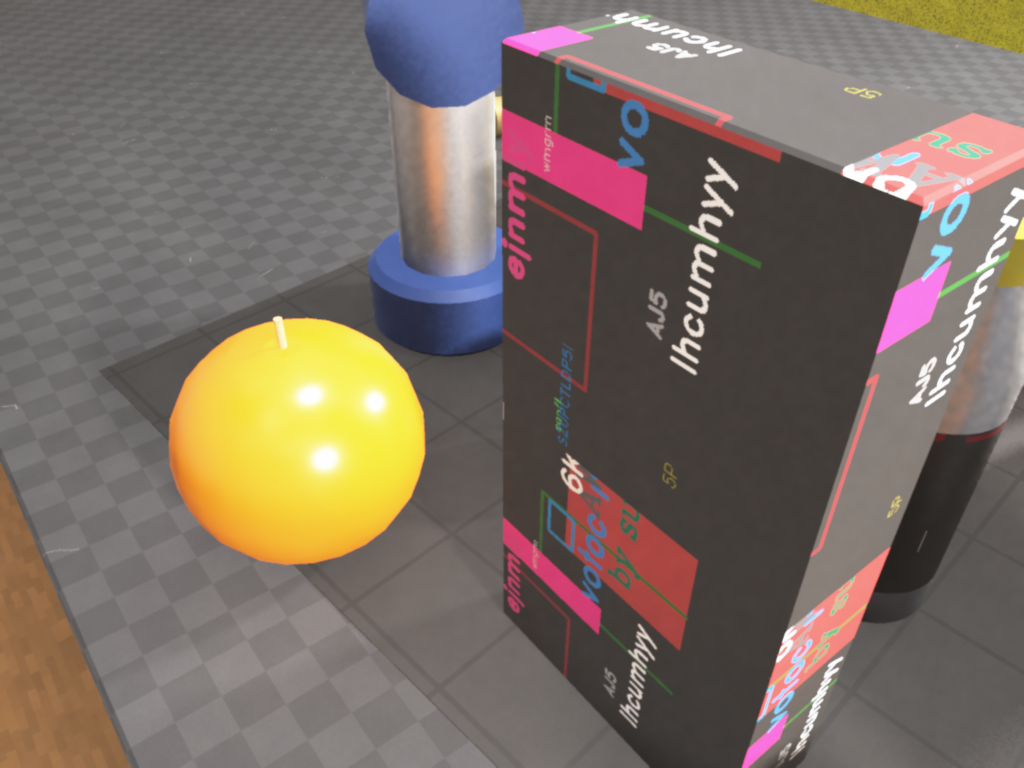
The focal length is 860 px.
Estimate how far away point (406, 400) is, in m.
0.277
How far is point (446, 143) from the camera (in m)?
0.343
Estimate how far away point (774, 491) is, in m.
0.156
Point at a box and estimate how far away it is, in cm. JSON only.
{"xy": [724, 364], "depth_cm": 15.4}
